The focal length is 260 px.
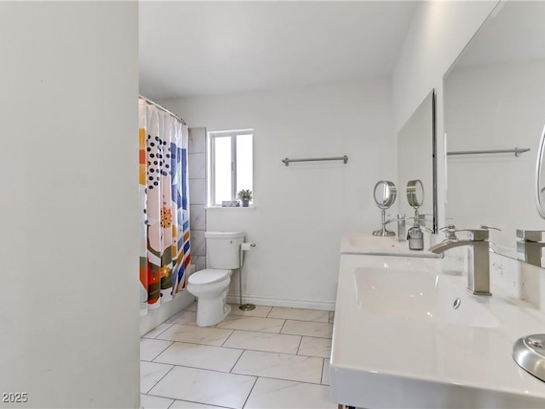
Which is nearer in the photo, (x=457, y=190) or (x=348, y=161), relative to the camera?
(x=457, y=190)

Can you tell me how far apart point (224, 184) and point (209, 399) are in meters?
2.16

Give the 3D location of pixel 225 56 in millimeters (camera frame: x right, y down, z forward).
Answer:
(-398, -1276, 2275)

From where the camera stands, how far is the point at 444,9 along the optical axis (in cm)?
127

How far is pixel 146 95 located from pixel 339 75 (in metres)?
2.17

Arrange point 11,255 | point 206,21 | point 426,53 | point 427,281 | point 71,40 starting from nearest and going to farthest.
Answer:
point 11,255 < point 71,40 < point 427,281 < point 426,53 < point 206,21

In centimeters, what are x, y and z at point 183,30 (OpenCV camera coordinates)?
(-64, -127, 194)

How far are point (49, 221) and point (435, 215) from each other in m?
1.65

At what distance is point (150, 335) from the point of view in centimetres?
229

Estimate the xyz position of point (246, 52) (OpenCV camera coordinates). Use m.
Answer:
(-0.21, -1.27, 2.21)

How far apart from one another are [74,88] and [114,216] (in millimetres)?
397

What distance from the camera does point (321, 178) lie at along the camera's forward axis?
2752 millimetres

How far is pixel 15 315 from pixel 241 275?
2.42 m

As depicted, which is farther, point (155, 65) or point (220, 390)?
point (155, 65)

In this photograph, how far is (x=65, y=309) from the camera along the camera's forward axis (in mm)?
733

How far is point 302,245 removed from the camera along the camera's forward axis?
2800 mm

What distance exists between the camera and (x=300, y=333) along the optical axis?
2245 mm

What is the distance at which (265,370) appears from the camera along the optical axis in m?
1.75

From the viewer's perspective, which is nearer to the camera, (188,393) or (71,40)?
(71,40)

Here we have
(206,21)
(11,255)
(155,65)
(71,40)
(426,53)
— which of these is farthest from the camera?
(155,65)

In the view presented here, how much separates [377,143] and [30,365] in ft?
9.00

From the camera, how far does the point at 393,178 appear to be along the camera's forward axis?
2.57m

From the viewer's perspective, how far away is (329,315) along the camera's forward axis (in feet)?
8.55
